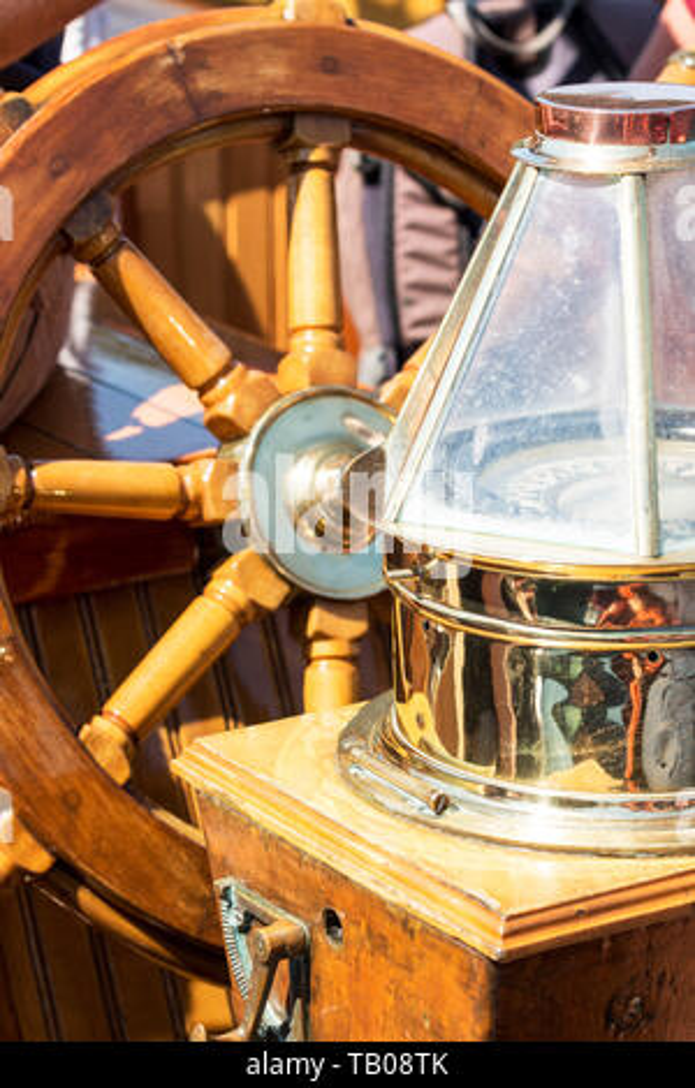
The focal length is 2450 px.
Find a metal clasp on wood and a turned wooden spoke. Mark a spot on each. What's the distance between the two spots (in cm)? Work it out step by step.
Metal clasp on wood: pixel (260, 966), depth ≈ 125.7 cm
Turned wooden spoke: pixel (316, 258), depth ≈ 165.5 cm
Difference across the image ≈ 41.1 cm
Depth difference = 165.5 - 125.7 = 39.8 cm
Total distance = √(difference across the image² + depth difference²) = √(41.1² + 39.8²) = 57.2 cm
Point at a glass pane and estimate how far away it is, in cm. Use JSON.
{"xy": [538, 392], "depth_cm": 125.7}
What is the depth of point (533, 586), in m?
1.21
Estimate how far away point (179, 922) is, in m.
1.55
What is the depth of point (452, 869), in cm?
119.0
